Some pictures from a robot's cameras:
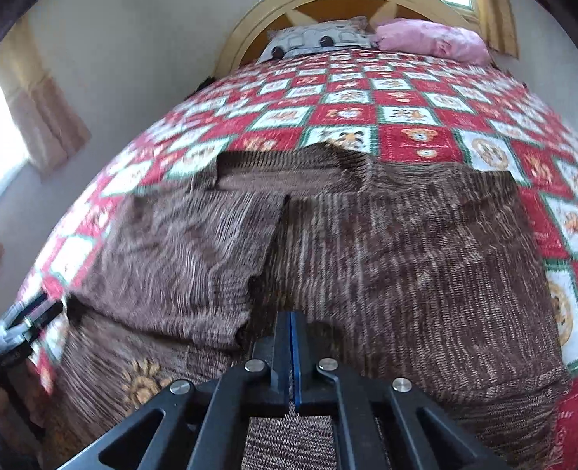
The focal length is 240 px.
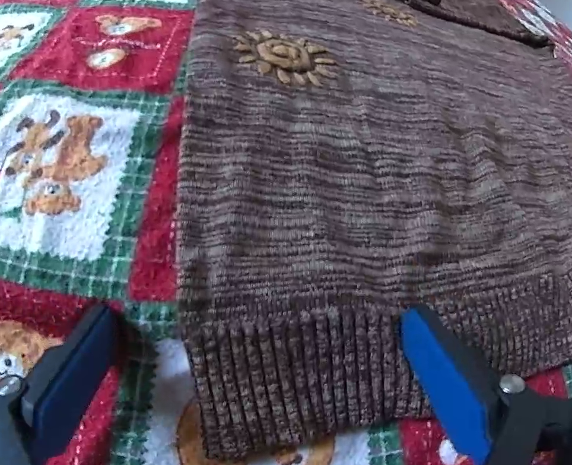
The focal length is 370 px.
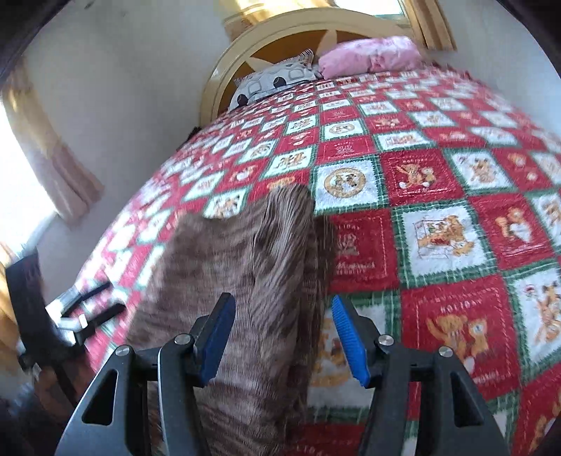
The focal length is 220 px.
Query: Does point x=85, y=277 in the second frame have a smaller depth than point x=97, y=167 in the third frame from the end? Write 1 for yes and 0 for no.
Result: 1
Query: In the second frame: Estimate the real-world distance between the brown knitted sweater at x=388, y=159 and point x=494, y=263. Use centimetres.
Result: 6.7
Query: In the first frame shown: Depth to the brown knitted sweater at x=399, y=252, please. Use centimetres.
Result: 13.6
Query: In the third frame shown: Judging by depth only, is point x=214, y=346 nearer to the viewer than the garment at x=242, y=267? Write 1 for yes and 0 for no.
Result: 1
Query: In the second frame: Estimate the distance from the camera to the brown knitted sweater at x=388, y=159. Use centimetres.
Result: 15.6
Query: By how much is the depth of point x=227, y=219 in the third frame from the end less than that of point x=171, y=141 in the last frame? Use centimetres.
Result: 163.7
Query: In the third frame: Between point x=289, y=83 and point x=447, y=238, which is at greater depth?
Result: point x=289, y=83
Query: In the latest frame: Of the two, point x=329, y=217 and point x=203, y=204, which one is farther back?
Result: point x=203, y=204
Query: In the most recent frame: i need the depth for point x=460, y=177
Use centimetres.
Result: 18.0
